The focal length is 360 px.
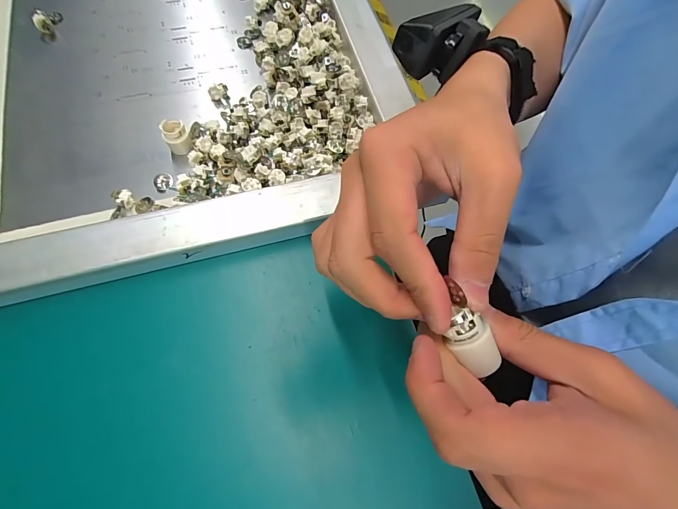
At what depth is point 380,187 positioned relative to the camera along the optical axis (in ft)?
0.482

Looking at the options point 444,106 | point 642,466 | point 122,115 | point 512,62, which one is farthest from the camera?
point 122,115

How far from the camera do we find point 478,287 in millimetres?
155

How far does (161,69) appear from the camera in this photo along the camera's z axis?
0.353m

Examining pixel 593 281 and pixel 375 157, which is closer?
pixel 375 157

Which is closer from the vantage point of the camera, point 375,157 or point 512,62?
point 375,157

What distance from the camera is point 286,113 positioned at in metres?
0.320

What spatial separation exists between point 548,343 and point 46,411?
0.306 meters

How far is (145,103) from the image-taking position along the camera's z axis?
337 millimetres

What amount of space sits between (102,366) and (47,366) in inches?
1.30

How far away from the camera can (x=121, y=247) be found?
254mm

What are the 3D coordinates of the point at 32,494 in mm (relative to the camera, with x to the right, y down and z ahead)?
(-191, 149, 224)

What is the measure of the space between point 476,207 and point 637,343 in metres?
0.160

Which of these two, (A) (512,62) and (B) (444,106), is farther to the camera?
(A) (512,62)

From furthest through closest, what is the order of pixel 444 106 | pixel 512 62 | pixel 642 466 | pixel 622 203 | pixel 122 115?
pixel 122 115
pixel 622 203
pixel 512 62
pixel 444 106
pixel 642 466

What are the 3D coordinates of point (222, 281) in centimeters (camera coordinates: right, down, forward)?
(-9.5, 2.2, 29.4)

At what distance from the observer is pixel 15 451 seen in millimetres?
229

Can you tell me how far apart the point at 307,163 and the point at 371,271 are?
0.557ft

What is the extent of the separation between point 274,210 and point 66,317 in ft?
0.561

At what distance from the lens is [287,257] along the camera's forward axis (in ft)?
0.941

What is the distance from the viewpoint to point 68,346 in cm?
25.9

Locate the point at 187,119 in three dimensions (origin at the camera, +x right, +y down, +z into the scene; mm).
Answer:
(-141, -126, 335)

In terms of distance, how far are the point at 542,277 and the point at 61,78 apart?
473 mm
